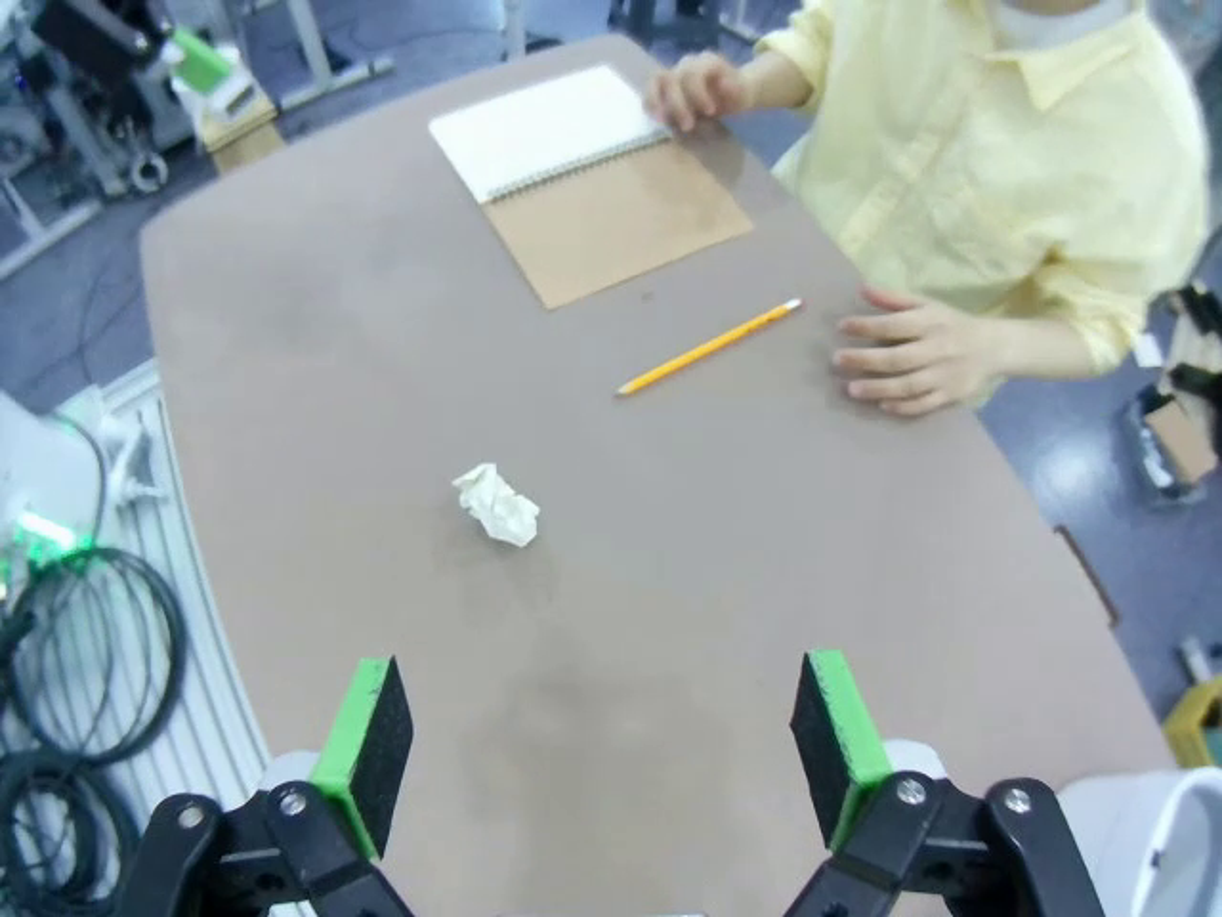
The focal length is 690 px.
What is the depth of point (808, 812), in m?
0.41
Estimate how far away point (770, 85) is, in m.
0.64
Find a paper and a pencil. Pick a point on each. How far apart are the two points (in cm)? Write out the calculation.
Paper: at (493, 505), depth ≈ 46.3 cm
Pencil: at (783, 310), depth ≈ 54.3 cm
Gap in the image plane ≈ 26.9 cm
Depth gap = 54.3 − 46.3 = 8.0 cm
Distance = √(gap in the image plane² + depth gap²) = √(26.9² + 8.0²) = 28.1 cm
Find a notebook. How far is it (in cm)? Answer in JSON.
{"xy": [587, 190], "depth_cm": 59.7}
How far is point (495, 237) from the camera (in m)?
0.57
